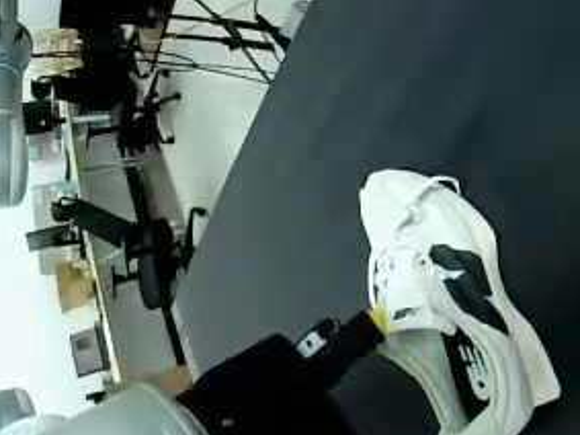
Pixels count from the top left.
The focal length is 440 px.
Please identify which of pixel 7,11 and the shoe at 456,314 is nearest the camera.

the shoe at 456,314

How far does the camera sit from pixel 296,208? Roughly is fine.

0.65 m

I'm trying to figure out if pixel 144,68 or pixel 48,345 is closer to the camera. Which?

pixel 48,345

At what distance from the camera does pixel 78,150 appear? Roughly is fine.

3.70 m

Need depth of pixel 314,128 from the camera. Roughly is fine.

0.60 m

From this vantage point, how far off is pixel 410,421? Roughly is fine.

0.46 m

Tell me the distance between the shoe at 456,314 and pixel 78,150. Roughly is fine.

4.03 m

